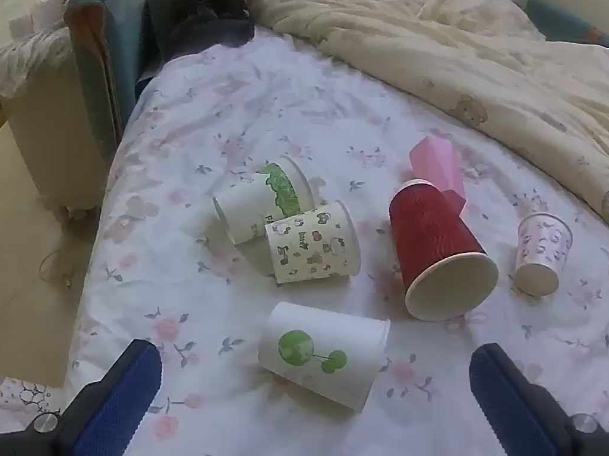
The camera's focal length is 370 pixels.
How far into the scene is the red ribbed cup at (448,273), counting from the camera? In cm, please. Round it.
~28 centimeters
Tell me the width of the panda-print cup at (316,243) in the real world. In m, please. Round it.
~0.07 meters
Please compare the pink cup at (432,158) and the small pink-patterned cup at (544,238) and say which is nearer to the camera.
The small pink-patterned cup
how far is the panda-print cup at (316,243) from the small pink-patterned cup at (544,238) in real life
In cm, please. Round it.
~25 centimeters
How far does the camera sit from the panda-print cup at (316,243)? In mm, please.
~300 millimeters
